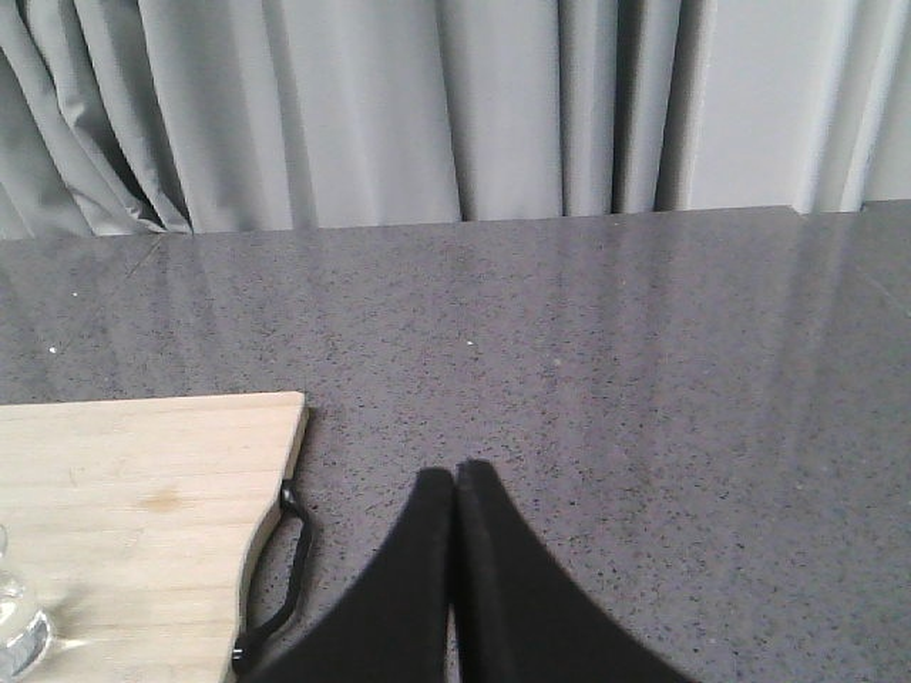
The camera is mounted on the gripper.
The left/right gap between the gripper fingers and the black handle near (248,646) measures 9.4 cm left.
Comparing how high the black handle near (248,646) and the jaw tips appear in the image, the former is lower.
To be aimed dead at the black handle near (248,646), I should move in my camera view down.
